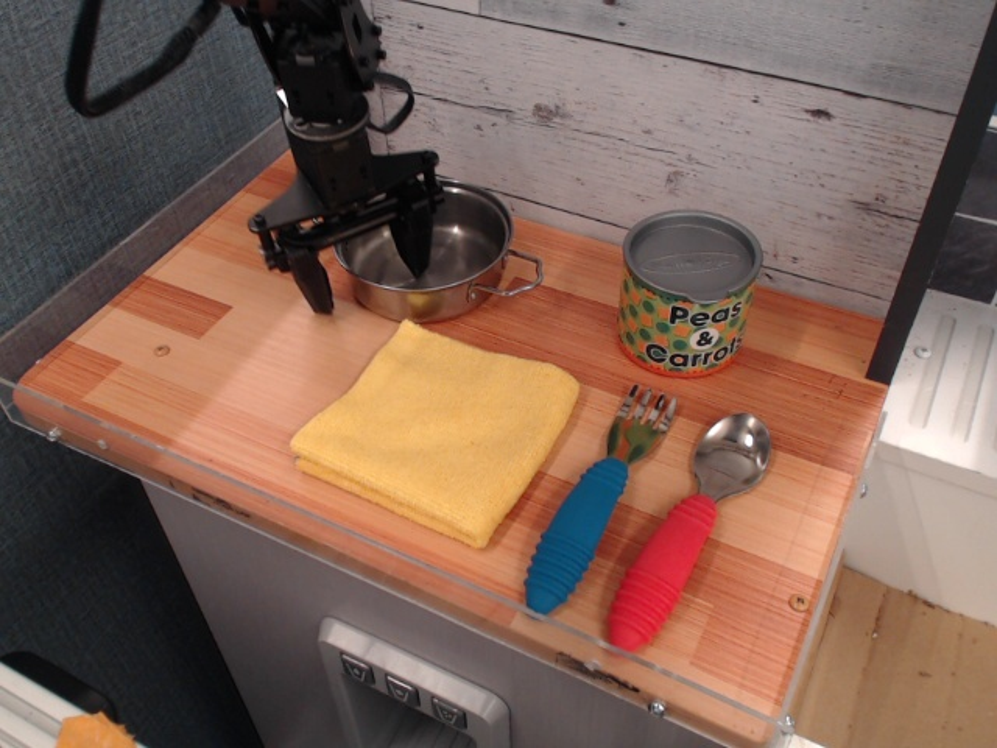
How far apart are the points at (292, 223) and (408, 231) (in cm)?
6.5
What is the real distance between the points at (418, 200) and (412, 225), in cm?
1.4
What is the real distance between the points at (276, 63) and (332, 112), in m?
0.033
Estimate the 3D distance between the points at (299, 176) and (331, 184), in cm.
3.6
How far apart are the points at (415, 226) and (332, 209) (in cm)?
4.8
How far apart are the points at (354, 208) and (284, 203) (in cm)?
3.5
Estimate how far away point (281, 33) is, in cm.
42.9
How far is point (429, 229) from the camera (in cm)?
50.3
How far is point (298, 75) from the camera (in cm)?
41.6
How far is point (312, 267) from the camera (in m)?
0.481
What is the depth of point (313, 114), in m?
0.431
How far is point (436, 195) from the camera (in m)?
0.502
